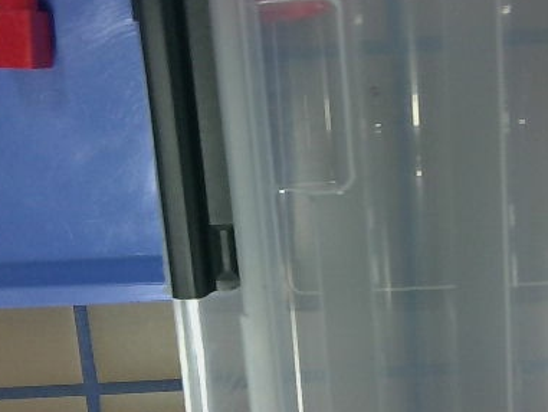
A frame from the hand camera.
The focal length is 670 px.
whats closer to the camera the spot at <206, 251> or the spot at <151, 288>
spot at <206, 251>
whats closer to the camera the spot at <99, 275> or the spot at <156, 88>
spot at <156, 88>
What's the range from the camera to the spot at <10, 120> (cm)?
46.5
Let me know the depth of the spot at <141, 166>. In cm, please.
46.4
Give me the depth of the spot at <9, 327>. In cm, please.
49.9
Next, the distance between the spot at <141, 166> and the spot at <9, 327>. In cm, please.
15.8
